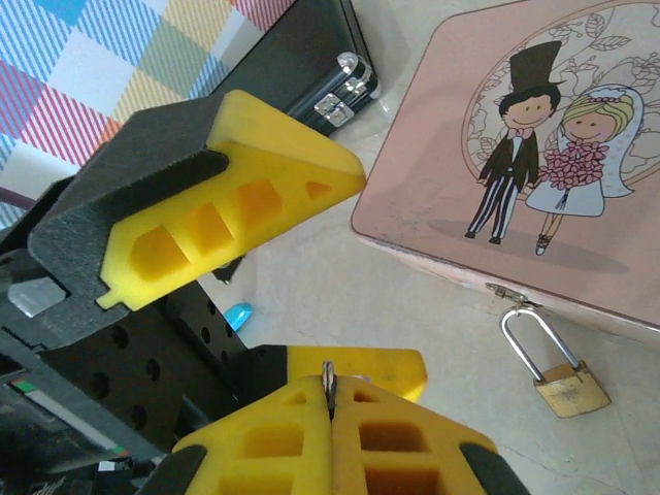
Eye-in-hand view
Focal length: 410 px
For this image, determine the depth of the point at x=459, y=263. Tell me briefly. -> Around 22.4 centimetres.
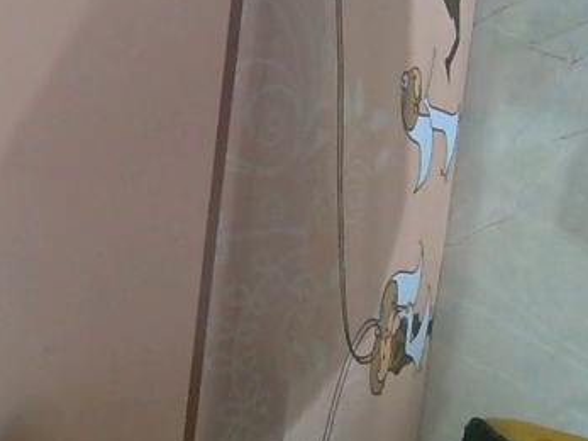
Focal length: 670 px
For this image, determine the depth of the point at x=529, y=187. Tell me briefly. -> Around 13.8 centimetres.
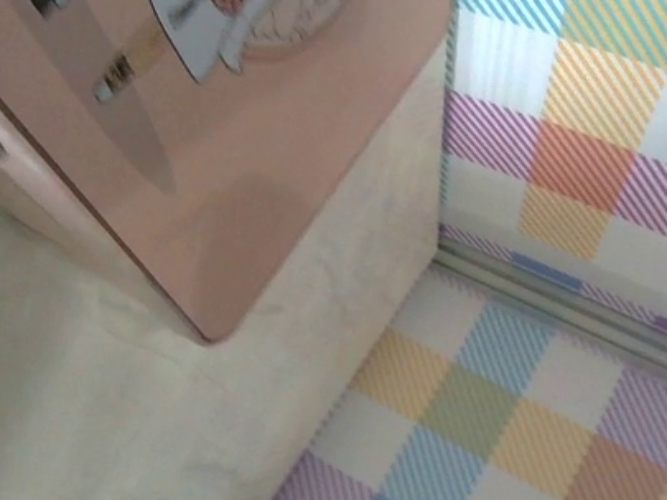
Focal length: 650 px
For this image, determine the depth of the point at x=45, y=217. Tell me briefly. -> Around 18.1 centimetres.
